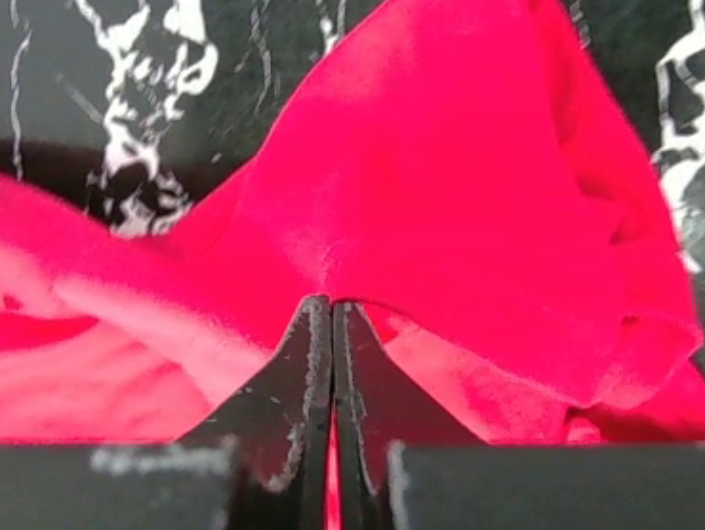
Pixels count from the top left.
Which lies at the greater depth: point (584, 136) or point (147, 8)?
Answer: point (147, 8)
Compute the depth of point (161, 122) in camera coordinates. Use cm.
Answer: 31.3
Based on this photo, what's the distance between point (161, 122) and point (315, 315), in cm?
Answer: 20.6
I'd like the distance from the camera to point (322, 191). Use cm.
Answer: 23.4
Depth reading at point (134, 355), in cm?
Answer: 32.4
